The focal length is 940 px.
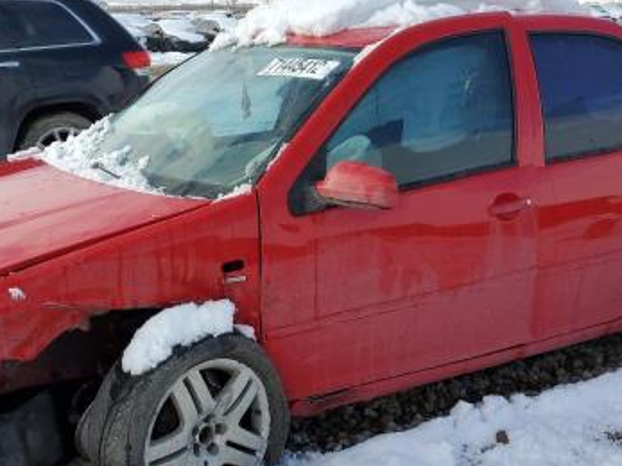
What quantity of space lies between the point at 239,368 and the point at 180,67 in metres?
1.91

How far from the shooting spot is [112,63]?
7878 millimetres

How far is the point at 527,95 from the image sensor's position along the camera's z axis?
13.0ft

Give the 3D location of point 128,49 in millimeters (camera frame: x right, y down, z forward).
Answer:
(-1553, -1552, 8050)

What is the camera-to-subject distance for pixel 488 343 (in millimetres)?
3947

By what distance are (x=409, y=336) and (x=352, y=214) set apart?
590 mm

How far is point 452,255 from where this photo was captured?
3704 mm

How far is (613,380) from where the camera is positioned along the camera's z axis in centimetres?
432

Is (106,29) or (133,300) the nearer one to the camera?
(133,300)

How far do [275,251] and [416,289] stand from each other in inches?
25.6

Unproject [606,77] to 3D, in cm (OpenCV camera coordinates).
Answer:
(129, -67, 427)

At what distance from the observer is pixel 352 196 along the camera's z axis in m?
3.23

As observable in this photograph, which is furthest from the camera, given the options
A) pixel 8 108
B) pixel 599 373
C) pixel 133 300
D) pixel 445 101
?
pixel 8 108

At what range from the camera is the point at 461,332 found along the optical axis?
3.84 meters

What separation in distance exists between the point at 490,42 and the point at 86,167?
67.8 inches

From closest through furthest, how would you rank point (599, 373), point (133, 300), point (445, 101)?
1. point (133, 300)
2. point (445, 101)
3. point (599, 373)

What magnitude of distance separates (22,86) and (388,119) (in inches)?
184

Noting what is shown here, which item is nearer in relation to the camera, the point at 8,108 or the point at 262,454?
the point at 262,454

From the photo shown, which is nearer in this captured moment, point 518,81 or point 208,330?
point 208,330

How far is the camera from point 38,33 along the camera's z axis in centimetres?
771

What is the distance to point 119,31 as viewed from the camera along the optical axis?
8.08 meters

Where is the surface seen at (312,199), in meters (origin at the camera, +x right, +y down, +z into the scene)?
(0.00, -0.12, 3.35)

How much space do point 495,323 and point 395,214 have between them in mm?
750
